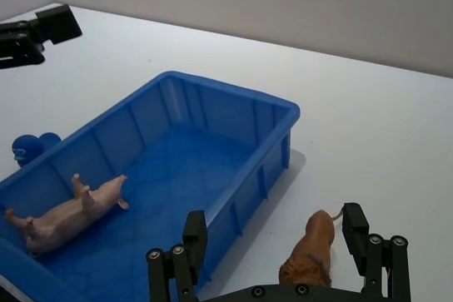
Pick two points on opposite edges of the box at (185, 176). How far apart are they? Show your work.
Physical size ≈ 25.1 cm
Edge pixels: (22, 291), (292, 102)
Size in pixels = √((292 − 22)² + (291 − 102)²) = 330 px
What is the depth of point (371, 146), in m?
0.379
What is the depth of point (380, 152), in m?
0.370
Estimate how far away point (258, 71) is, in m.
0.513
